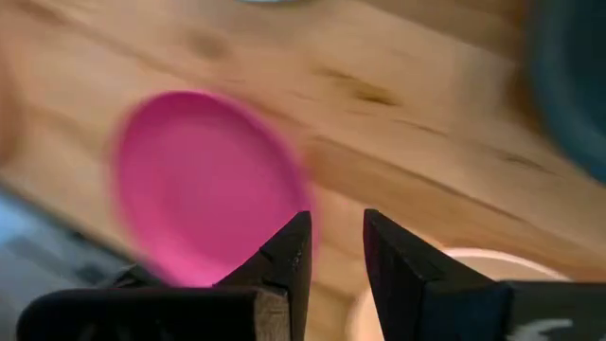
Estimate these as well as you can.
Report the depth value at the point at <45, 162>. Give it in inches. about 13.4 in
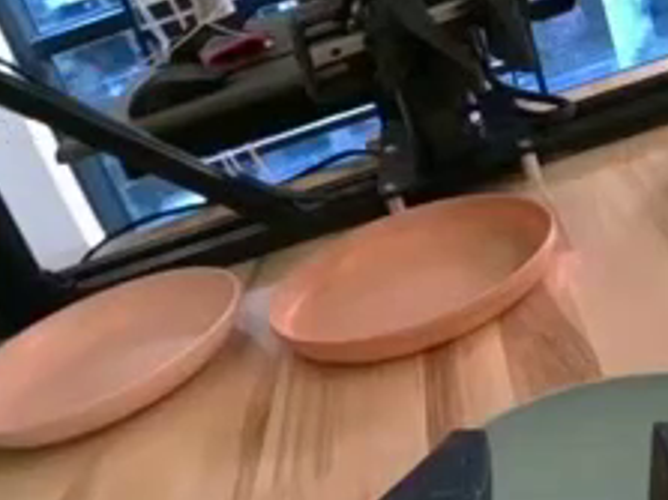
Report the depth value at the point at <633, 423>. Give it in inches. about 15.3 in
